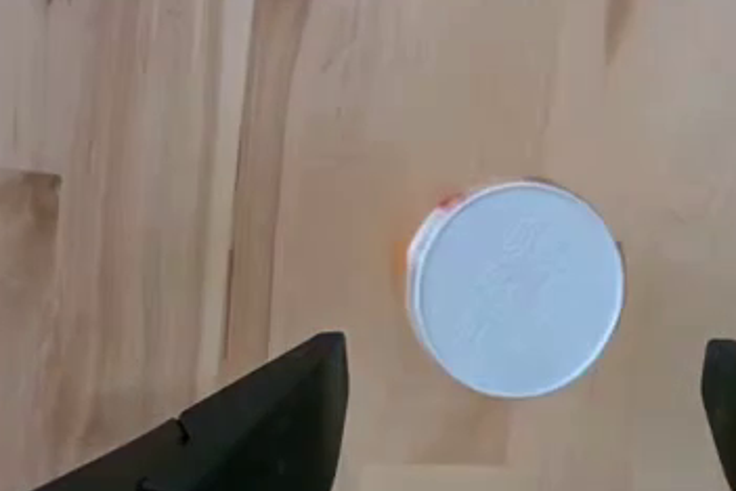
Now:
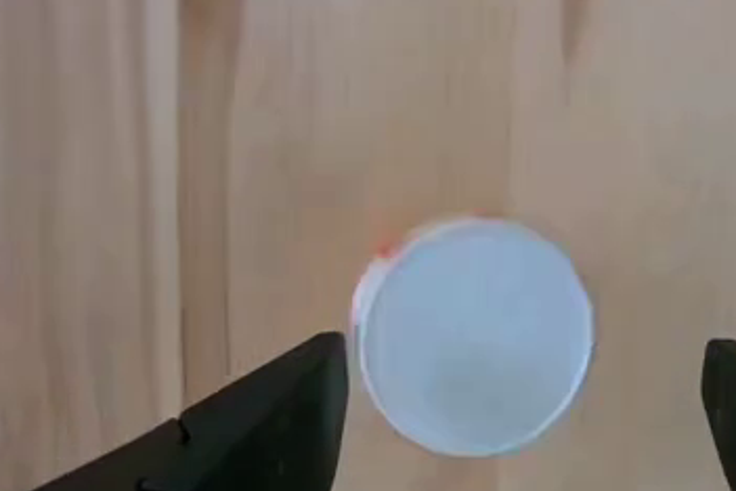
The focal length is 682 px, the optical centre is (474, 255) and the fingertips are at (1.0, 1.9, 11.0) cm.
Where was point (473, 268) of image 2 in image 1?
[524, 225]
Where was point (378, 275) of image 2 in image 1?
[438, 222]
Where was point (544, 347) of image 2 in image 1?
[577, 305]
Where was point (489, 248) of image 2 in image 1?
[539, 208]
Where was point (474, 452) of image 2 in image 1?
[510, 395]
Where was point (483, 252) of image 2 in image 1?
[533, 212]
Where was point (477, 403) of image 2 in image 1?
[510, 355]
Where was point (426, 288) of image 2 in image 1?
[479, 239]
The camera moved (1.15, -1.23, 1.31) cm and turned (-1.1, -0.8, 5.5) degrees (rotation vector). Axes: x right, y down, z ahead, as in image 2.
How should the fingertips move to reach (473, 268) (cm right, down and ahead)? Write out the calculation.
Same point in image 1: (524, 225)
Lens distortion: small
Corrected for the turn = (524, 225) rotated by (1.1, 0.8, -5.5) degrees = (530, 207)
Shift in y = 207 - 268 = -61 px
Pixels from centre = 207 - 255 = -48 px
Depth = (focal length * move down - pixels from centre * move ahead) / shift = (682 * (-1.23) - (-48) * 1.31) / (-61) = (-838.86 - (-62.88)) / (-61) = -775.98 / (-61) = 12.7 cm
Right of the camera = (x - centre x) * depth / focal length = (473 - 474) * 12.7 / 682 = 0.0 cm
Down from the camera = (y - centre y) * depth / focal length = (268 - 255) * 12.7 / 682 = 0.2 cm
From the fingertips = (right, down, depth) - fingertips = (0.0, 0.2, 12.7) - (1.0, 1.9, 11.0) = (-1.0, -1.7, 1.7) cm
Between the fingers? no
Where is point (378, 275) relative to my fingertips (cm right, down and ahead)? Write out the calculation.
Same point in image 1: (438, 222)
Lens distortion: small
Corrected for the turn = (438, 222) rotated by (1.1, 0.8, -5.5) degrees = (444, 212)
Shift in x = 444 - 378 = 66 px
Pixels from centre = 444 - 474 = -30 px
Depth = (focal length * move right - pixels from centre * move ahead) / shift = (682 * 1.15 - (-30) * 1.31) / 66 = (784.3 - (-39.3)) / 66 = 823.6 / 66 = 12.5 cm
Right of the camera = (x - centre x) * depth / focal length = (378 - 474) * 12.5 / 682 = -1.8 cm
Down from the camera = (y - centre y) * depth / focal length = (275 - 255) * 12.5 / 682 = 0.4 cm
From the fingertips = (right, down, depth) - fingertips = (-1.8, 0.4, 12.5) - (1.0, 1.9, 11.0) = (-2.8, -1.5, 1.5) cm
Between the fingers? no
